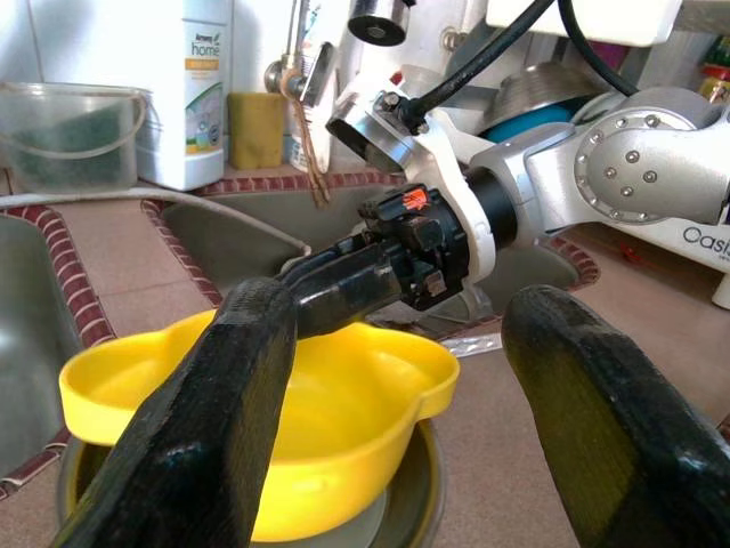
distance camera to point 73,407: 0.157 meters.
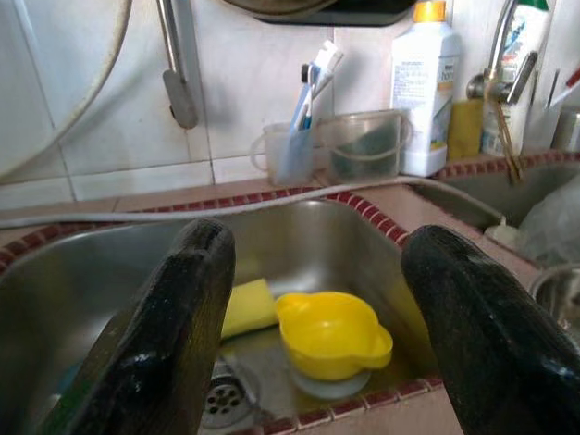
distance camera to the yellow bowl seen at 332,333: 0.429 meters.
